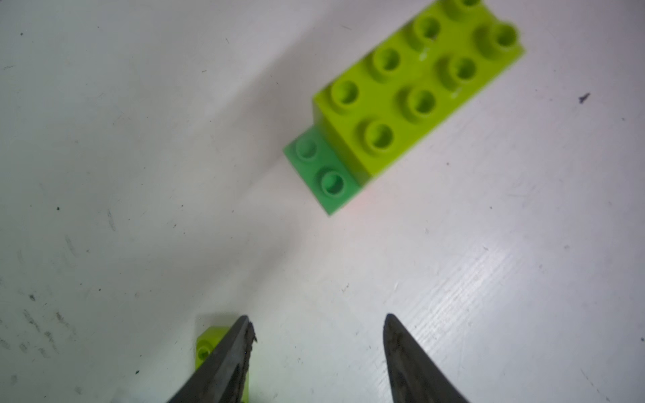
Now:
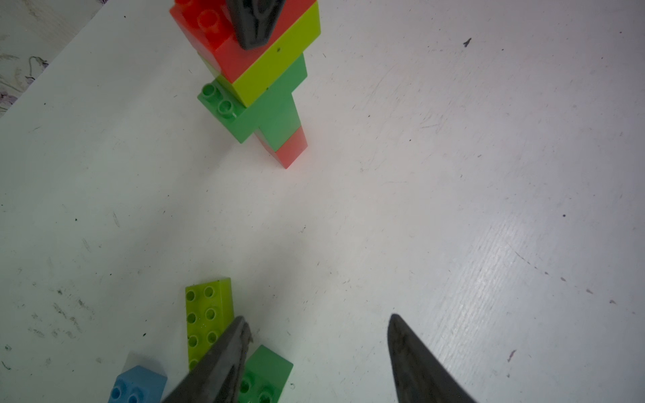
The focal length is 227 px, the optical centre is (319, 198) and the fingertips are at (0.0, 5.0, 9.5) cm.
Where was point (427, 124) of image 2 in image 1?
[515, 192]
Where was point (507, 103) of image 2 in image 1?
[613, 189]
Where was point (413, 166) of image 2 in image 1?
[488, 241]
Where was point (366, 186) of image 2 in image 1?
[429, 252]
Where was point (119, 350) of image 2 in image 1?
[104, 384]
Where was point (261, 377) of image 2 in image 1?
out of view
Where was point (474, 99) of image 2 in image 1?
[576, 175]
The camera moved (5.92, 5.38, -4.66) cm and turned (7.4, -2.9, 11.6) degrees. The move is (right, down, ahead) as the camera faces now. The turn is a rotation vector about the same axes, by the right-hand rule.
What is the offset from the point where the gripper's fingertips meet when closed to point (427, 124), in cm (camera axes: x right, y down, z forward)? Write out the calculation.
In image 1: (515, 192)
Lens distortion: small
Corrected for the turn = (515, 192) rotated by (-7.4, 2.9, -11.6) degrees = (532, 179)
Disparity in x = 532 - 427 = 105 px
Pixels from centre = 532 - 319 = 213 px
Depth = (focal length * move right - pixels from centre * move ahead) / disparity = (227 * 5.92 - 213 * (-4.66)) / 105 = (1343.84 - (-992.58)) / 105 = 2336.42 / 105 = 22.3 cm
Right of the camera: about 10.6 cm
Down from the camera: about -6.8 cm
From the fingertips = (right, down, depth) - fingertips = (10.6, -6.8, 22.3) - (0.0, 5.0, 9.5) = (10.6, -11.8, 12.8) cm
Would closing now pinch that exact spot? no
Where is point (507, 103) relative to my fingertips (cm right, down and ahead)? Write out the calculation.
In image 1: (613, 189)
Lens distortion: small
Corrected for the turn = (613, 189) rotated by (-7.4, 2.9, -11.6) degrees = (636, 155)
Disparity in x = 636 - 507 = 129 px
Pixels from centre = 636 - 319 = 317 px
Depth = (focal length * move right - pixels from centre * move ahead) / disparity = (227 * 5.92 - 317 * (-4.66)) / 129 = (1343.84 - (-1477.22)) / 129 = 2821.06 / 129 = 21.9 cm
Right of the camera: about 18.3 cm
Down from the camera: about -8.6 cm
From the fingertips = (right, down, depth) - fingertips = (18.3, -8.6, 21.9) - (0.0, 5.0, 9.5) = (18.3, -13.6, 12.4) cm
Would closing now pinch that exact spot? no
